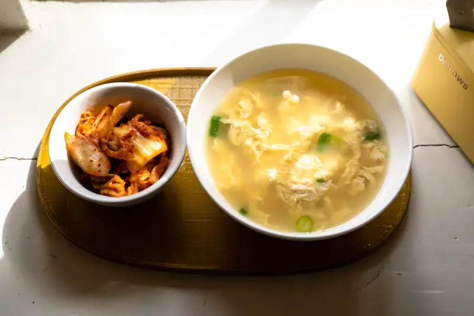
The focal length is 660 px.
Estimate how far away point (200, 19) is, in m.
0.677
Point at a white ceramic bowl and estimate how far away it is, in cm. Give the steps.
Position in the image: (311, 63)
Opposite edges: (195, 97), (412, 147)
Span in the image = sqrt((412 - 195)^2 + (147 - 97)^2) = 223 px
Physical span: about 17.7 cm
Depth = focal length * physical span / span in the image = 660 * 17.7 / 223 = 52.4 cm
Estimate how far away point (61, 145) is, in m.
0.505
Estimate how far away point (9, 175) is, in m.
0.567
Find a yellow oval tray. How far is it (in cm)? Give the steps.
Position in the image: (193, 213)
Opposite edges: (39, 181), (374, 249)
Span in the image = sqrt((374 - 39)^2 + (249 - 181)^2) = 342 px
Physical span: about 26.9 cm
Depth = focal length * physical span / span in the image = 660 * 26.9 / 342 = 51.9 cm
